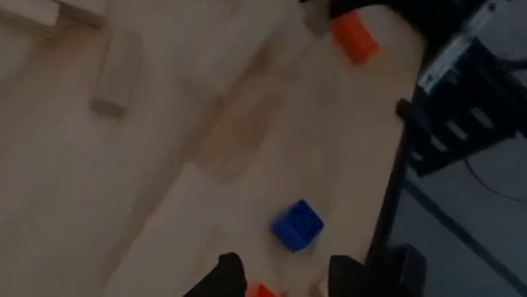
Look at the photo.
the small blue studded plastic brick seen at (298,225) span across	39 millimetres
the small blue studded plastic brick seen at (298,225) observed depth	359 millimetres
